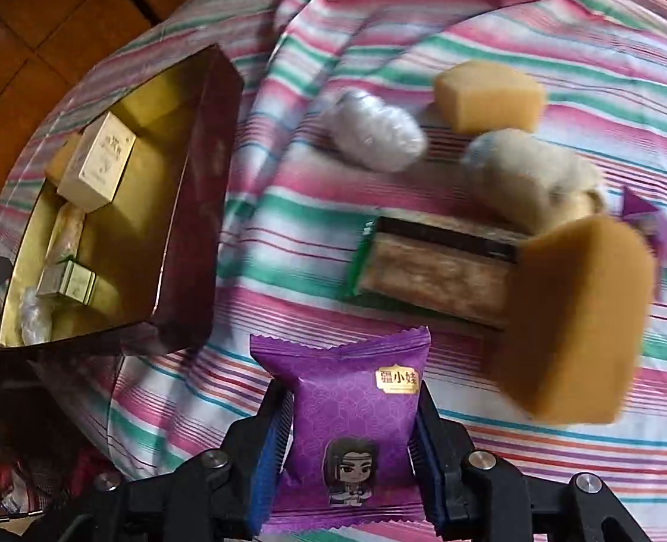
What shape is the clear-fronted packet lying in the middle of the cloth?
It is a long, flat rectangle.
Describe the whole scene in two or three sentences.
A black gripper holds a purple snack packet above a striped cloth in pink, green, white and blue. Sponge-like yellowish blocks, a clear-wrapped bar and a white wrapped lump lie on the cloth. To the left is a dark-sided box with a gold interior and a few small items inside.
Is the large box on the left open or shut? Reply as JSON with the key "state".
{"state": "open"}
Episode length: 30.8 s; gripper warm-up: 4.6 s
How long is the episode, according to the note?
30.8 s
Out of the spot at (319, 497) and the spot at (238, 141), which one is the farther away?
The spot at (238, 141)
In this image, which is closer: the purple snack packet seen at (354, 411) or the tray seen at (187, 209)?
The purple snack packet
